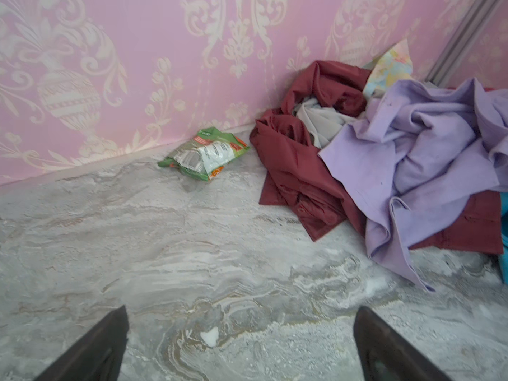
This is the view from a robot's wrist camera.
After a left-right mirror of this image, would the part of the lilac cloth at (436, 146) sit in the left or right half?
left
Which way should the gripper move sideways to bump into the green snack packet at (201, 156), left or right, from the camera's view?
left
